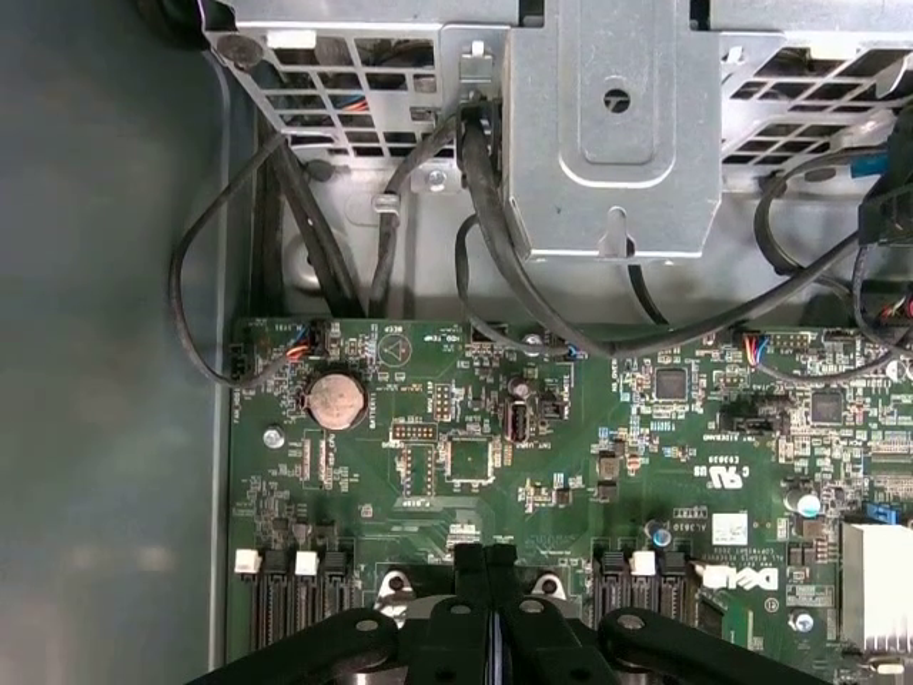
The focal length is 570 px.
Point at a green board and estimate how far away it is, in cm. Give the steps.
Location: (430, 477)
Opposite edges: (231, 431), (842, 519)
Size in the image = √((842 − 231)² + (519 − 431)²) = 617 px
Real size ≈ 22.8 cm
Distance = focal length × real size / size in the image = 570 × 22.8 / 617 = 21.1 cm
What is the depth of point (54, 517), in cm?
12.1
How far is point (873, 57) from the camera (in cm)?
14.2
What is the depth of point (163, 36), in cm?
15.8
